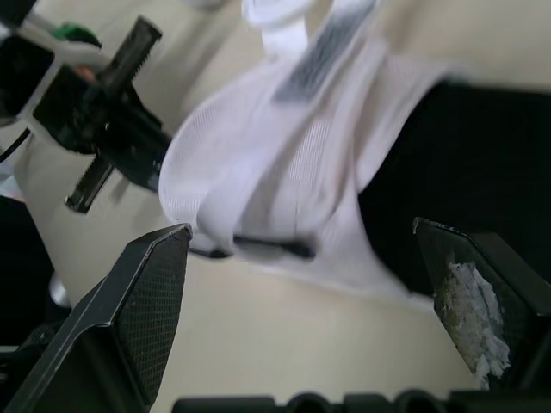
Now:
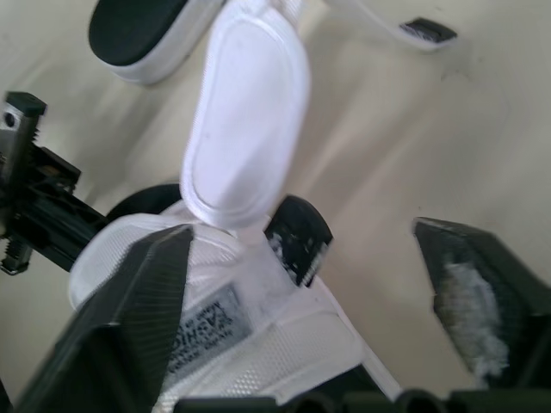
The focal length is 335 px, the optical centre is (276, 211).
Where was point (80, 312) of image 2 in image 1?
on the gripper
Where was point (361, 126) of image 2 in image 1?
[427, 20]
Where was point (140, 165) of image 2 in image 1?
[199, 89]
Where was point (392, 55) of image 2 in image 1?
out of view
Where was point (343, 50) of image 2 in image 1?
out of view
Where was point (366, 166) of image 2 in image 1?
[433, 55]
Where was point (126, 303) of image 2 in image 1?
on the gripper
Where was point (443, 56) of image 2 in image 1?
out of view
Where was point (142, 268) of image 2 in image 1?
on the gripper
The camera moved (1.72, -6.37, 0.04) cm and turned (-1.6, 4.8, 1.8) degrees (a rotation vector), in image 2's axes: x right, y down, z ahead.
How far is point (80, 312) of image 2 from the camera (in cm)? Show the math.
Match in image 1: it moves with the camera, so can't triangulate
Estimated depth ≈ 6.3 cm
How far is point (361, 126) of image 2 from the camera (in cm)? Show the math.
Match in image 1: (427, 20)
Lens distortion: small
With the camera's turn undone = (427, 20) rotated by (1.6, -4.8, -1.8) degrees = (391, 10)
Shift in y = 10 - 126 = -116 px
Pixels from centre = 10 - 211 = -201 px
Depth = (focal length · move down - pixels from centre · move ahead) / shift = (335 · (-6.37) - (-201) · 0.04) / (-116) = (-2133.95 - (-8.04)) / (-116) = -2125.91 / (-116) = 18.3 cm
